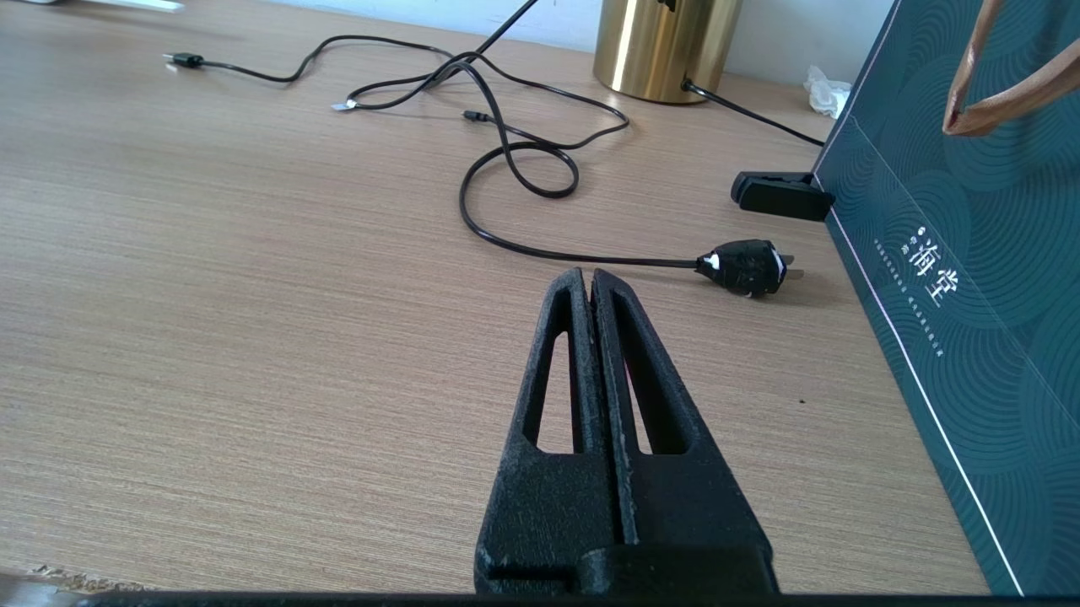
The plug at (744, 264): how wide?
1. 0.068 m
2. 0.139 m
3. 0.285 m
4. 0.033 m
4
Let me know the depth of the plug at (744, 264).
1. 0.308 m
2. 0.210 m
1
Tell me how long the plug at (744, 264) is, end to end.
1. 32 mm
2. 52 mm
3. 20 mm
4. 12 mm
2
